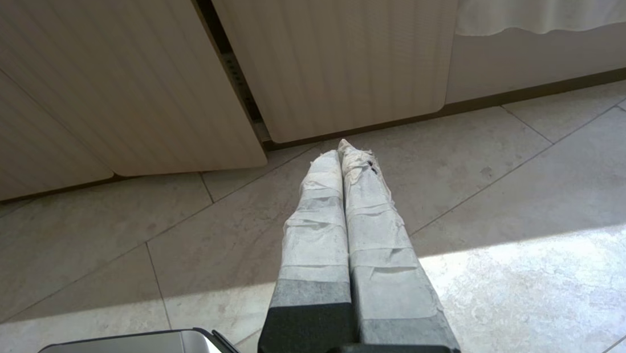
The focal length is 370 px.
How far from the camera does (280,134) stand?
0.89 meters

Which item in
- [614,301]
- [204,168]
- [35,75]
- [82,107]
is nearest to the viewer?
[614,301]

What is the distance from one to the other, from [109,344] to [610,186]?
3.069 ft

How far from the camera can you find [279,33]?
666mm

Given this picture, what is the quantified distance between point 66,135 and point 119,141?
0.11m

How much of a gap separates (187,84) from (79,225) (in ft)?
1.72

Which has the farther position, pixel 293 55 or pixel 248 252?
pixel 248 252

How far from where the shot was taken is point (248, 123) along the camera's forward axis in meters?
0.84

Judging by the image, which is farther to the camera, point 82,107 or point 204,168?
point 204,168

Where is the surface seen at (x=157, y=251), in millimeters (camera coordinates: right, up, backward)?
(-370, -178, -864)

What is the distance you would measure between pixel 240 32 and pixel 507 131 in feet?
2.08

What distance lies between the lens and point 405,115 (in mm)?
868

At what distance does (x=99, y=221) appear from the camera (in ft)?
3.11

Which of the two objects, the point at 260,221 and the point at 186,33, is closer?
the point at 186,33

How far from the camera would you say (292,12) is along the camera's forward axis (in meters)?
0.64

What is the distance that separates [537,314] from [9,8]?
3.348 ft

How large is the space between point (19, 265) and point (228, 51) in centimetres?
77.6

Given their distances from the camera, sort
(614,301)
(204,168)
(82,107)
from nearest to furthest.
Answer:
(614,301) < (82,107) < (204,168)

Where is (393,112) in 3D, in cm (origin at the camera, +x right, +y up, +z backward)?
(18.8, 15.1, -85.7)

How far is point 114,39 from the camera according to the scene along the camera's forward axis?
2.117 ft

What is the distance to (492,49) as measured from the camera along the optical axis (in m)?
0.75

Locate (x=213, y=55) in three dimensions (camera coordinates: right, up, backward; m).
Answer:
(-0.187, 0.229, -0.689)

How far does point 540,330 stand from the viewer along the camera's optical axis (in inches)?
24.19
